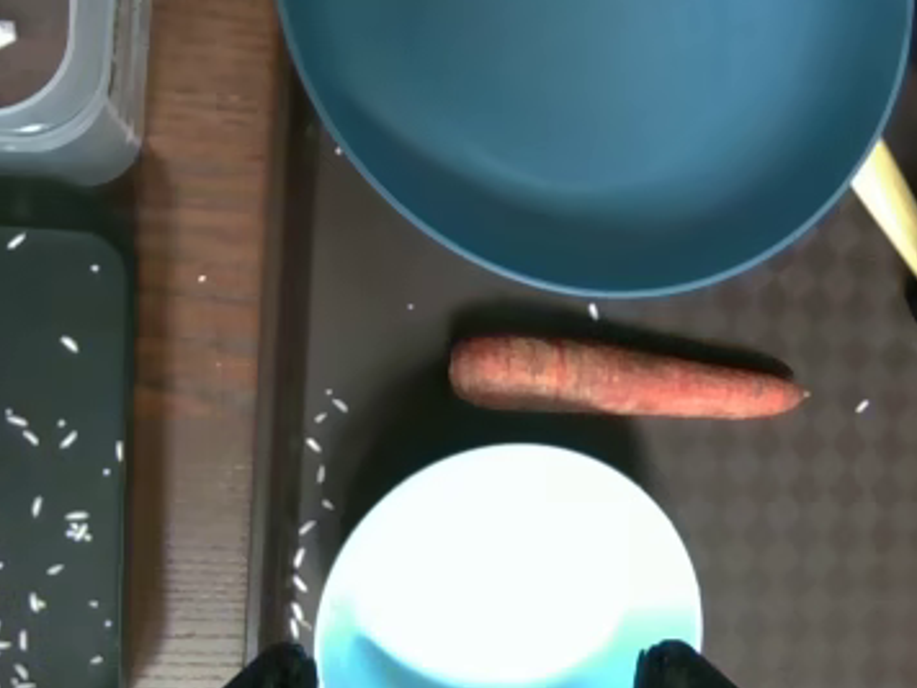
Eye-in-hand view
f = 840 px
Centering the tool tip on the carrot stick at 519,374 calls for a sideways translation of 0.6 in right.
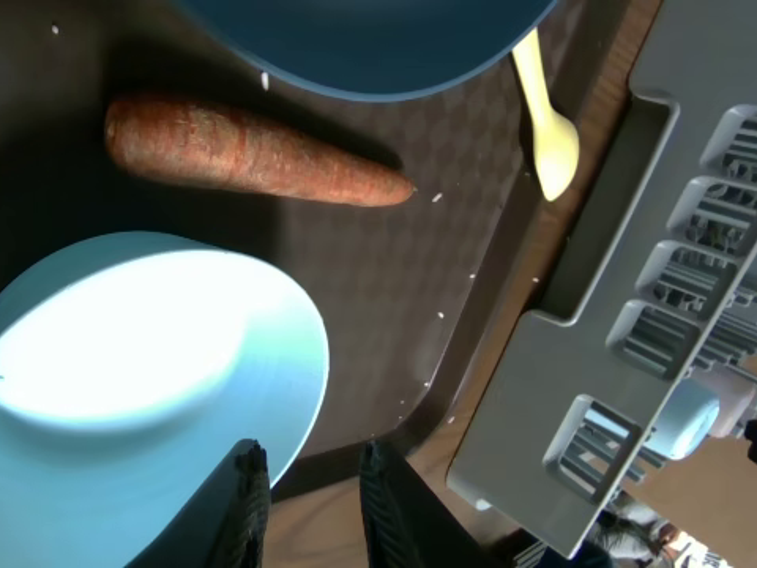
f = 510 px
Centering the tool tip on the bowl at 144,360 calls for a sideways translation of 2.4 in left.
